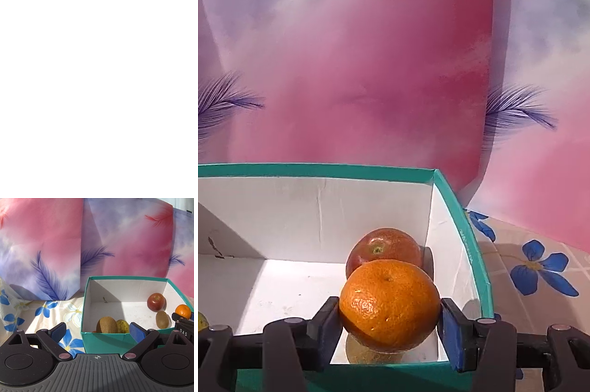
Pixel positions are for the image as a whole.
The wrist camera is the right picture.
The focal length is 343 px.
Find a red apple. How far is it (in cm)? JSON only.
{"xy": [384, 246], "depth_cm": 29.3}
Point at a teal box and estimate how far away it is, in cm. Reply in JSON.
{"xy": [468, 236], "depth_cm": 21.1}
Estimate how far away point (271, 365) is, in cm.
7.1
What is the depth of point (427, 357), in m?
0.252
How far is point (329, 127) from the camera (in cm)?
38.8
